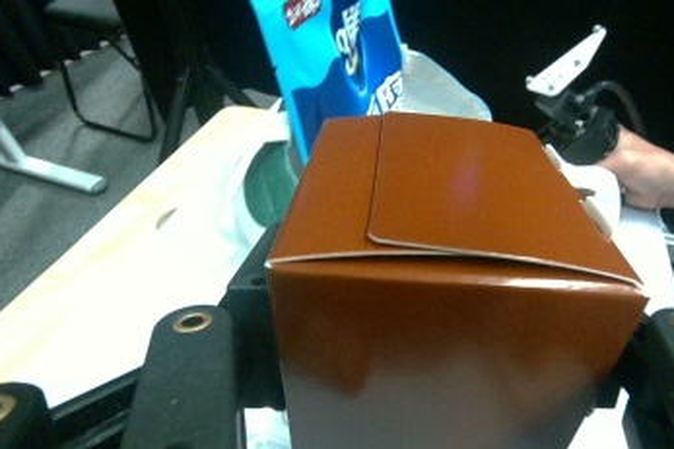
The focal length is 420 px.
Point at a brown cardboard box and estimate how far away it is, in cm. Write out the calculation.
Pixel: (457, 296)
Edges: (270, 289), (640, 289)
Size in pixels = 640 − 270 = 370 px
Physical size ≈ 5.5 cm
Distance = focal length × physical size ÷ size in pixels = 420 × 5.5 ÷ 370 = 6.2 cm
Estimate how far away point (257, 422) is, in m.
0.297
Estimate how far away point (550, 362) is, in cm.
7.1
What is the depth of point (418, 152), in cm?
9.3
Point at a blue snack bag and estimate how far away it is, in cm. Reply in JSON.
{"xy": [333, 37], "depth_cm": 24.4}
